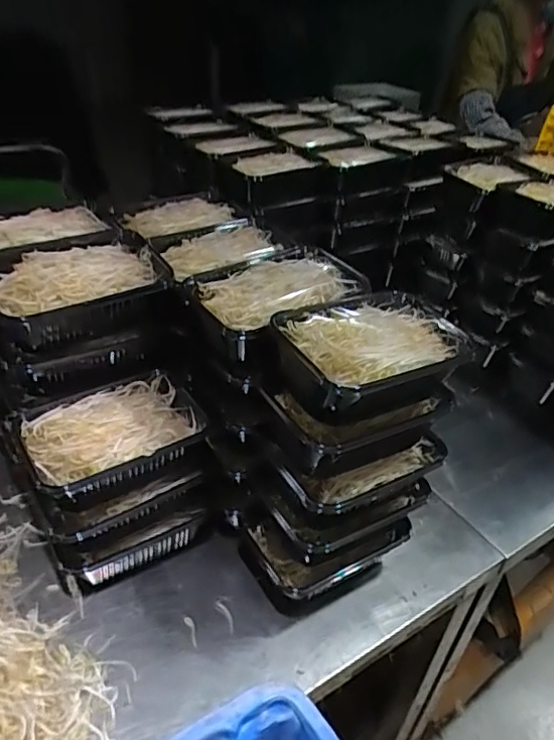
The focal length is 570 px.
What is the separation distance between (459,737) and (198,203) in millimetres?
1329

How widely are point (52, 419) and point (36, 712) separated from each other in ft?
0.869

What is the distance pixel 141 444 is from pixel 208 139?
79.1 centimetres

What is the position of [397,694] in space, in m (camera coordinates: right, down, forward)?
(0.226, 0.607, 1.067)

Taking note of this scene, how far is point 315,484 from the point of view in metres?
0.565

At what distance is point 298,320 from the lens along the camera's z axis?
0.538 m

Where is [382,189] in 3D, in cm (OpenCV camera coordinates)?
(21.3, -36.6, 115.2)

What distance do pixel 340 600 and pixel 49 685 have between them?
31.5 cm

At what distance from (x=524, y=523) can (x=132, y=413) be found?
1.783 ft

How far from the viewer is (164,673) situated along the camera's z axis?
22.44 inches

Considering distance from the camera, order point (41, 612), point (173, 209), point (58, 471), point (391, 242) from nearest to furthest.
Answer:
point (58, 471) → point (41, 612) → point (173, 209) → point (391, 242)

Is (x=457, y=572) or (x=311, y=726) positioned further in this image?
(x=457, y=572)

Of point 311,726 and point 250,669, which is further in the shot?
point 250,669

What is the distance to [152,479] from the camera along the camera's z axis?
61.1cm

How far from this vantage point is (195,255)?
2.212ft

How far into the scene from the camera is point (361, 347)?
1.657ft

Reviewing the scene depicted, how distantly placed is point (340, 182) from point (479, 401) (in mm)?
481

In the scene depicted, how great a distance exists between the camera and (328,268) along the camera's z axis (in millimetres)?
639

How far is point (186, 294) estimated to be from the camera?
601 mm

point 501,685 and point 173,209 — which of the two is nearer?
point 173,209

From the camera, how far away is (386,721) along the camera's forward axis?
1.065 meters

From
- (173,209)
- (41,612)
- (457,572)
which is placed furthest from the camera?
(173,209)

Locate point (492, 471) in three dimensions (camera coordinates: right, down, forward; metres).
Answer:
(0.322, 0.151, 0.851)
